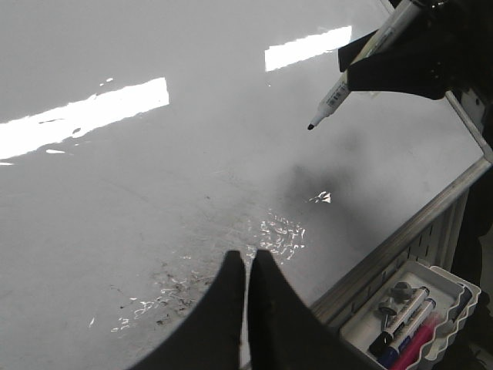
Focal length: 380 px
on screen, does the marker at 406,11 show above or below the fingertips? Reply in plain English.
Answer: In the image, the marker at 406,11 is above the fingertips.
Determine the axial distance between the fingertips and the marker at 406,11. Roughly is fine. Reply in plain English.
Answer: The gripper's remaining advance to be level with the marker at 406,11 is 197 millimetres.
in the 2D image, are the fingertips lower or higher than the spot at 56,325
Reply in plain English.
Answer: The fingertips are higher in the 2D image.
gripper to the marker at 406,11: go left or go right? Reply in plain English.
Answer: To grasp the marker at 406,11, the jaws have to slide right.
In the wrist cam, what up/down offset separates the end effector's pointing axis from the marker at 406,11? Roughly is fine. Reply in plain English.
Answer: The TCP, moving up or down in the tool frame to center on the marker at 406,11, needs to go 81 millimetres up.
